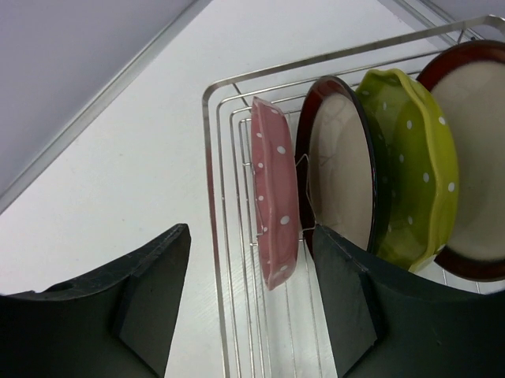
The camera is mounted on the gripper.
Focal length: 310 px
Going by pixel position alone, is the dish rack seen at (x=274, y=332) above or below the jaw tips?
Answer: below
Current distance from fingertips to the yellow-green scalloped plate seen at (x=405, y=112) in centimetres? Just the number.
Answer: 18.4
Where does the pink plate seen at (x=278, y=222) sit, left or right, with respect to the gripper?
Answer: right
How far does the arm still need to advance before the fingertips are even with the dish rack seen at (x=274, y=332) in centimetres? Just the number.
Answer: 4.1
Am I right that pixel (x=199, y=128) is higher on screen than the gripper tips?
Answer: yes
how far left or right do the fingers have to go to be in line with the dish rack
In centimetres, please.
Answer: right 3.2
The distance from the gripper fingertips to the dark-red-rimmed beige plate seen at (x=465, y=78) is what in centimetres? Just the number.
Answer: 24.3
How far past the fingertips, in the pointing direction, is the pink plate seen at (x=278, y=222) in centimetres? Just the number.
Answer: 5.5
